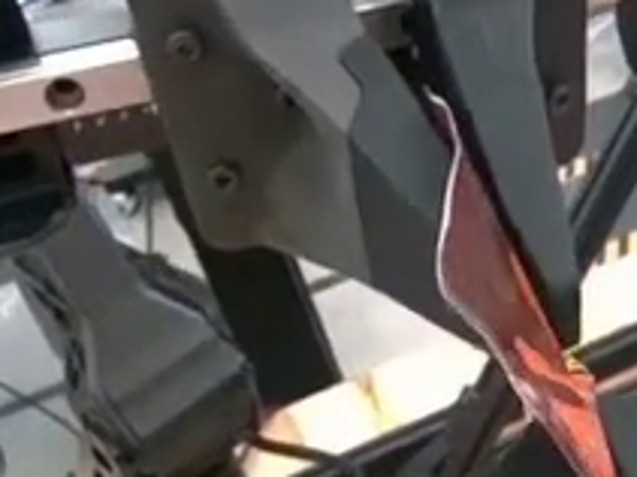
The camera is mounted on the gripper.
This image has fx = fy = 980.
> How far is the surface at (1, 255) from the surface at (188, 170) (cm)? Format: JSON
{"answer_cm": 4.3}
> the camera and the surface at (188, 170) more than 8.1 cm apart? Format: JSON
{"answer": true}
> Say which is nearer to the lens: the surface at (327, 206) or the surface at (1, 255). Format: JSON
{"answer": "surface at (327, 206)"}
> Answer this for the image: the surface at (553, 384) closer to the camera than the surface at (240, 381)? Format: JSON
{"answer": true}
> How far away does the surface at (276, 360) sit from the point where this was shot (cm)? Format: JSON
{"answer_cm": 82.9}
